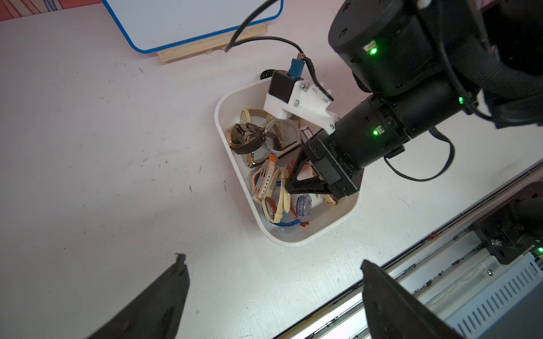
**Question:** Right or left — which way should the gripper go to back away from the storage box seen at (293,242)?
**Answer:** Left.

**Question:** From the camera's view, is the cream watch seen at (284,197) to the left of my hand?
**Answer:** No.

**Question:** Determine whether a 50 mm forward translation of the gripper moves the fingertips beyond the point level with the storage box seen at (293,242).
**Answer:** No.

